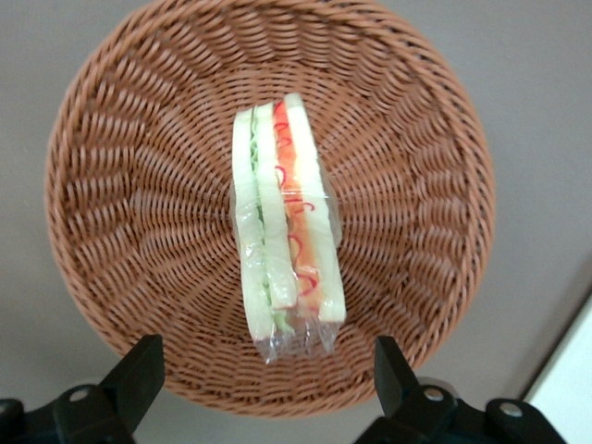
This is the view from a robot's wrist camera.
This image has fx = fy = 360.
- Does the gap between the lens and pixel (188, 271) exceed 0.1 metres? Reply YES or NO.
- YES.
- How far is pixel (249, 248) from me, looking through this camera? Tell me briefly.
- Maybe 0.179 metres.
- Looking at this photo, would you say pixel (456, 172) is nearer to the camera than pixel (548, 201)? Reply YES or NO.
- YES.
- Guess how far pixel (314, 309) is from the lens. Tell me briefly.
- Depth: 0.167 metres.
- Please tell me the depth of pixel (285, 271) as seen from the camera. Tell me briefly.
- 0.172 metres, roughly.
